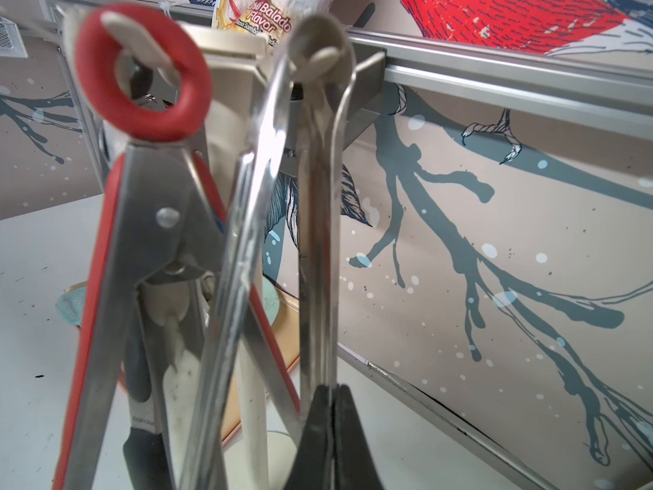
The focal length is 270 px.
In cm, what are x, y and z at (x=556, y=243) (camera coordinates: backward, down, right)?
(-29.4, -0.1, 24.9)

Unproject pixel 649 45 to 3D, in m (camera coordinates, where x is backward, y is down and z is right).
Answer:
(-0.199, -0.139, 0.241)

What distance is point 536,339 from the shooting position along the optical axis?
13.73 inches

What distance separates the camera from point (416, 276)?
41.4 centimetres

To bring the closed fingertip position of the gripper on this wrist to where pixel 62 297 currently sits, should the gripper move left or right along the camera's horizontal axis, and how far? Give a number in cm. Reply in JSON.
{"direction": "left", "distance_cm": 44.0}

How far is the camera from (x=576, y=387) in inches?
13.41

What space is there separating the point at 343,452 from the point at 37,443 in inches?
18.36

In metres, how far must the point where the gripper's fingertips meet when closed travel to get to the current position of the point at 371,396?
0.377

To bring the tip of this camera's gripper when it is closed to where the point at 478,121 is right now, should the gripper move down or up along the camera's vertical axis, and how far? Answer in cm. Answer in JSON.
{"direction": "up", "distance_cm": 17.2}

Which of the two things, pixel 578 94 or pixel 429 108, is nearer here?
pixel 578 94

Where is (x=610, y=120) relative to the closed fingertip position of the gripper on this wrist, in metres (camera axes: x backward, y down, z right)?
(-0.094, -0.131, 0.199)

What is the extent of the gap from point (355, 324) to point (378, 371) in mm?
83

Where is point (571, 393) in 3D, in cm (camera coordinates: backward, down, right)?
(-34.6, 17.5, 31.1)

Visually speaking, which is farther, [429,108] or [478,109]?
[429,108]

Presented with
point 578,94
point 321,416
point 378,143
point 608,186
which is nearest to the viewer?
point 321,416

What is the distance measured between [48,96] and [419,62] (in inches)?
34.37

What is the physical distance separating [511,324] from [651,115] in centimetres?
25.3

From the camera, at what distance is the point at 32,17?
0.589 meters

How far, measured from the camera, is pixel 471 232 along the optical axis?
343mm

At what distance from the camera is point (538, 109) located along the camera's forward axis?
0.690 feet

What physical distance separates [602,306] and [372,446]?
314 millimetres

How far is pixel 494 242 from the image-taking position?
33.1 cm

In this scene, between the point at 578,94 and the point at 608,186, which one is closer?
the point at 578,94

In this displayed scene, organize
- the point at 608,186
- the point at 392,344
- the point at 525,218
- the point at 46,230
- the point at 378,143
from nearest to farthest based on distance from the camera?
the point at 608,186 → the point at 525,218 → the point at 378,143 → the point at 392,344 → the point at 46,230

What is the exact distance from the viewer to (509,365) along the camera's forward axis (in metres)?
0.381

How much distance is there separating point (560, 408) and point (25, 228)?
1.038 m

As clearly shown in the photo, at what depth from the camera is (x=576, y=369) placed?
1.092 ft
